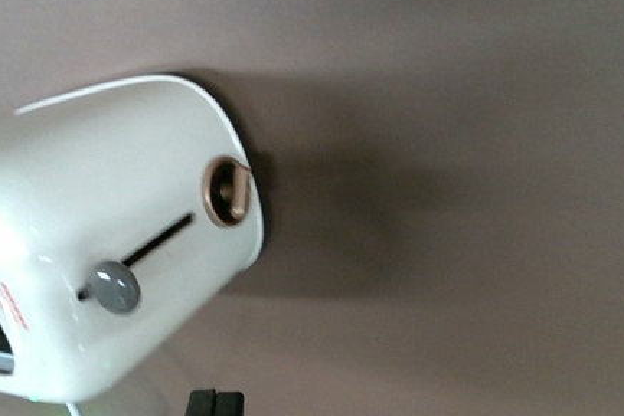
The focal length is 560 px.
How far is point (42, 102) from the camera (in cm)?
40.0
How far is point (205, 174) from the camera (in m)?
0.29
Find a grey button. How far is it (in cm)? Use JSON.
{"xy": [114, 288], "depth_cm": 22.3}
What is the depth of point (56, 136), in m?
0.26
